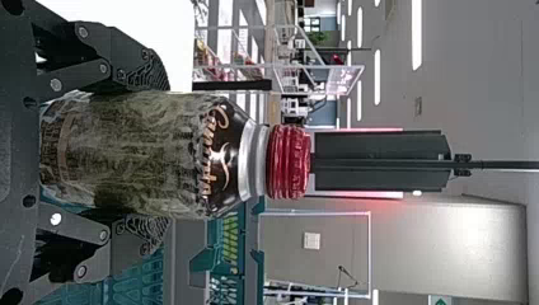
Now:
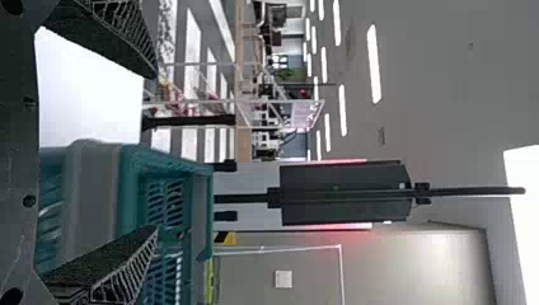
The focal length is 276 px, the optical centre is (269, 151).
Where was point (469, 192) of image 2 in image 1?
[515, 166]
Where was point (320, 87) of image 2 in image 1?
[354, 51]
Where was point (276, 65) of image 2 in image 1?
[307, 28]
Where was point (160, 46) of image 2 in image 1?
[195, 9]
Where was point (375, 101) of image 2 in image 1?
[415, 67]
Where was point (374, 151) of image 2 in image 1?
[409, 121]
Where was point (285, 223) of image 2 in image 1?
[318, 188]
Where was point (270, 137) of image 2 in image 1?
[299, 104]
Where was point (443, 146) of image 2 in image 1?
[487, 118]
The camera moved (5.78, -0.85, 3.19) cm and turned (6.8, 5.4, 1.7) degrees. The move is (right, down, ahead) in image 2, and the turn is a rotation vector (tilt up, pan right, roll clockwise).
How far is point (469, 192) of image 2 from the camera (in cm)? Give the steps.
Match in image 1: (515, 166)
Lens distortion: small
With the camera's turn undone = (515, 166) rotated by (-6.8, -5.4, -1.7) degrees = (475, 190)
Disparity in x = 475 - 469 = 6 px, too small to triangulate
Depth by eye ≈ 139.9 cm
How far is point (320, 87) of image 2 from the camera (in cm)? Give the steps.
Match in image 1: (354, 51)
Lens distortion: small
With the camera's turn undone = (354, 51) rotated by (-6.8, -5.4, -1.7) degrees = (321, 87)
Disparity in x = 321 - 320 = 1 px, too small to triangulate
Depth by eye ≈ 667.5 cm
